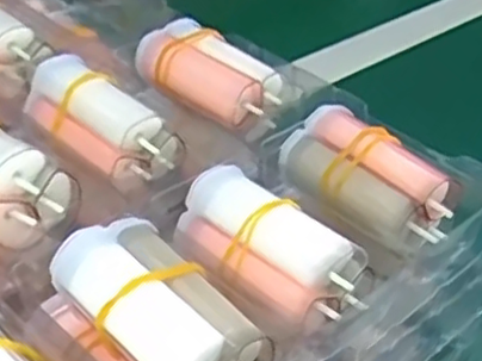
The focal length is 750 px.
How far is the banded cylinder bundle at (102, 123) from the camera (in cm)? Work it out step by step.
Opposite edges: (36, 66), (172, 170)
Actual span ≈ 6.8 cm
Span in the image = √((172 - 36)² + (170 - 66)²) = 171 px
Depth = focal length · actual span / span in the image = 750 · 6.8 / 171 = 29.8 cm
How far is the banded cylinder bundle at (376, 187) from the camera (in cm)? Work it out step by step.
Opposite edges: (292, 133), (443, 236)
Actual span ≈ 6.8 cm
Span in the image = √((443 - 292)² + (236 - 133)²) = 183 px
Depth = focal length · actual span / span in the image = 750 · 6.8 / 183 = 27.9 cm
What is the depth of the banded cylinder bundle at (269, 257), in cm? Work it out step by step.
Opposite edges: (189, 188), (364, 307)
Actual span ≈ 7.1 cm
Span in the image = √((364 - 189)² + (307 - 188)²) = 212 px
Depth = focal length · actual span / span in the image = 750 · 7.1 / 212 = 25.1 cm
